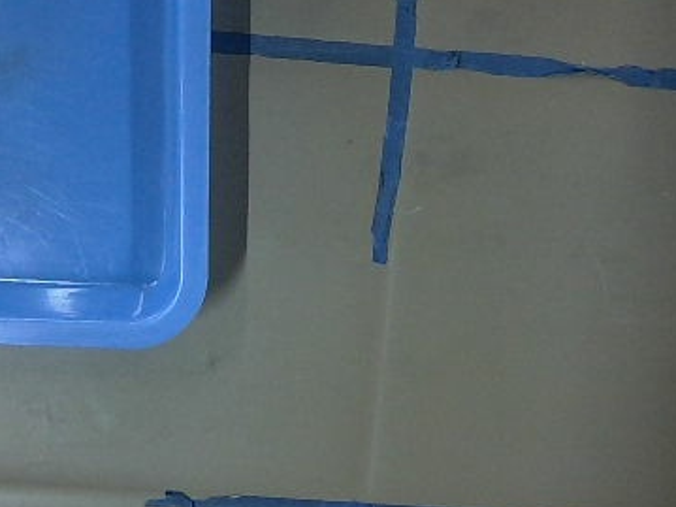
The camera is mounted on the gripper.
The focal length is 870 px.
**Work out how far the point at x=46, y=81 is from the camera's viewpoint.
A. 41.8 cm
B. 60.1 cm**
A.

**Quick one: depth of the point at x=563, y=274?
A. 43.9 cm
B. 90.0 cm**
A.

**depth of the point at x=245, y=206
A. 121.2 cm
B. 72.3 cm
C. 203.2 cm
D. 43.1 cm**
D.

